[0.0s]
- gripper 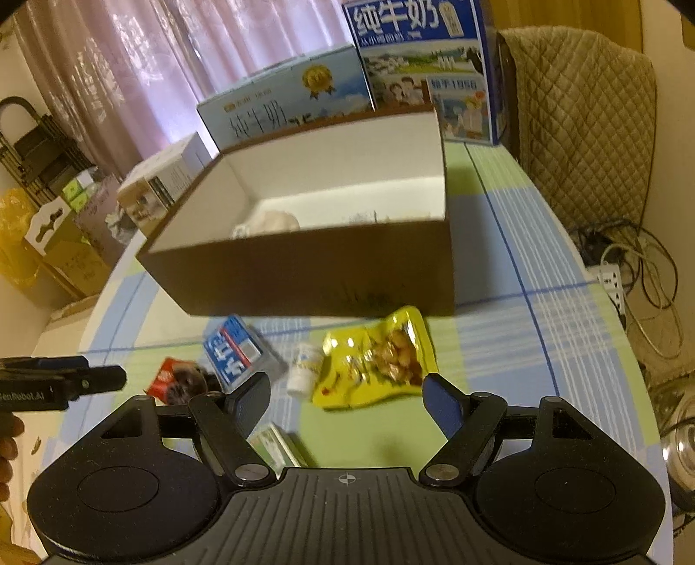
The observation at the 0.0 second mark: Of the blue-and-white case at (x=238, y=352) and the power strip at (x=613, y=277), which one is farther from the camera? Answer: the power strip
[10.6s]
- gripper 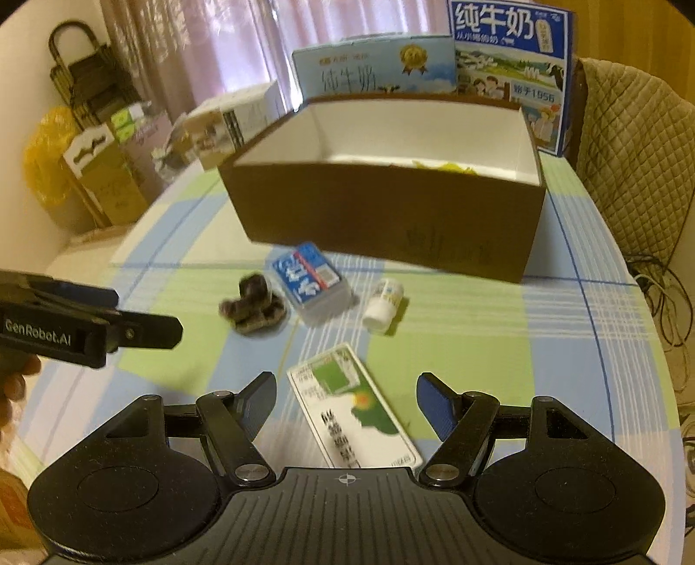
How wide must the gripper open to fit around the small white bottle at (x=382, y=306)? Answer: 1.1 inches
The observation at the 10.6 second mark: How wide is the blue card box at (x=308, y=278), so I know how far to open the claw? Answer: 2.2 inches
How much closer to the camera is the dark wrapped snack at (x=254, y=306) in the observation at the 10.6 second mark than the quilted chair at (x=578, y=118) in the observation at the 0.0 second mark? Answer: 5.6 inches
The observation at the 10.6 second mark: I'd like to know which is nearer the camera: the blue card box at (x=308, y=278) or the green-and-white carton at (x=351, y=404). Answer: the green-and-white carton
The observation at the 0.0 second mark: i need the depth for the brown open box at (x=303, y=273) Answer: 11.3 inches
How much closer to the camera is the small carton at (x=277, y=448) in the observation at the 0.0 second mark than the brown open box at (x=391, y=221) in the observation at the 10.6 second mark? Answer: 3.0 inches
